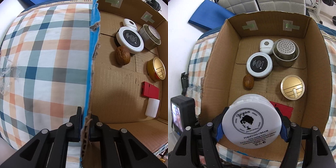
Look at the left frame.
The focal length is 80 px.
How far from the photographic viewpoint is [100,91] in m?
0.149

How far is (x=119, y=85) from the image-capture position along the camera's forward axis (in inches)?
5.95

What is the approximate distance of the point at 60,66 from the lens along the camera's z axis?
0.158m

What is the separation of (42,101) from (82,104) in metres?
0.087

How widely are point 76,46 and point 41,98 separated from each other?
0.137 meters

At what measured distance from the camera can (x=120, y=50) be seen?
133 mm

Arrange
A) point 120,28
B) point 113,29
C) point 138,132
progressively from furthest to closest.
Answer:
point 113,29
point 120,28
point 138,132

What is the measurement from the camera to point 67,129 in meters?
0.067

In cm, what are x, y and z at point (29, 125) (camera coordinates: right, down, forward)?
(-13.7, 10.1, 14.4)

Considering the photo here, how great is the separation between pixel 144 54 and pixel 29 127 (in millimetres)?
365

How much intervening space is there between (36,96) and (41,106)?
0.025 metres

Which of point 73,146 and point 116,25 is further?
point 116,25

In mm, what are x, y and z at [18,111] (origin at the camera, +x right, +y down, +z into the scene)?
(-174, 70, 146)

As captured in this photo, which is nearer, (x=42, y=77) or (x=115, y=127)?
(x=115, y=127)

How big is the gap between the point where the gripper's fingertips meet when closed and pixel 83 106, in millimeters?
25

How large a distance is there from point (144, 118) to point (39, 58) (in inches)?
11.61

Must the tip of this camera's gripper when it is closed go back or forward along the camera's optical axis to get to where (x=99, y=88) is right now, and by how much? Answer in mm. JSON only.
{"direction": "forward", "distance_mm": 20}

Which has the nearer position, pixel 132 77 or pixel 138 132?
pixel 138 132

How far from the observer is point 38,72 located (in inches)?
6.11

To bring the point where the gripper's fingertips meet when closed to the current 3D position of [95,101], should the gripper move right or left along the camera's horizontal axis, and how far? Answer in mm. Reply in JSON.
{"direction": "right", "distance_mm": 23}

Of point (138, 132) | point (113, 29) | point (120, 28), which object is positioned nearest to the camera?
point (138, 132)

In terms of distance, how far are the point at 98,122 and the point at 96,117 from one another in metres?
0.012

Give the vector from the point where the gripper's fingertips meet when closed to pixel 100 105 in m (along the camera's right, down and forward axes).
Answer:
(0.034, 0.000, 0.018)

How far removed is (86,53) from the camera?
0.161 meters

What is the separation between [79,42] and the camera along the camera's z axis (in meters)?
0.163

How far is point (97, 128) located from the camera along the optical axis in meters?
0.071

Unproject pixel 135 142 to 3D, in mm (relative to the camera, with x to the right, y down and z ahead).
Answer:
(46, 51, 45)
